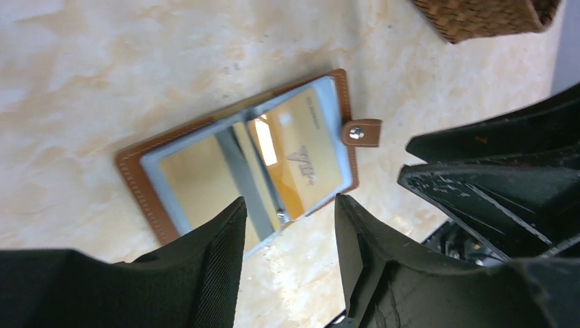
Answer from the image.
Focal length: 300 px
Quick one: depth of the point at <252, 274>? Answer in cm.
22.9 cm
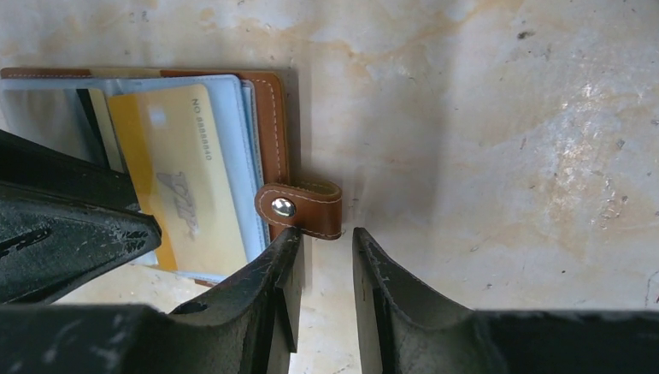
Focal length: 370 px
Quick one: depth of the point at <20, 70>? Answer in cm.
18.1 cm
